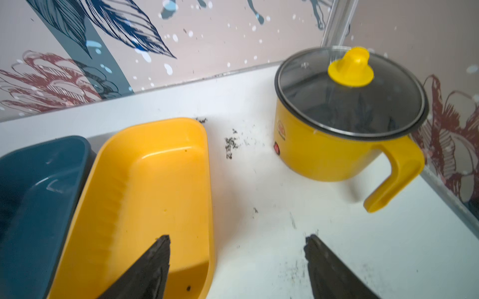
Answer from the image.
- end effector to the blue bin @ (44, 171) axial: 7.0 inches
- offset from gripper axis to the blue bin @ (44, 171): Left: 13.4 inches / down: 3.1 inches
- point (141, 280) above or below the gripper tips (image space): Below
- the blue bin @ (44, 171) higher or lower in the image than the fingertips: Higher
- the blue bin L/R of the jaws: Left
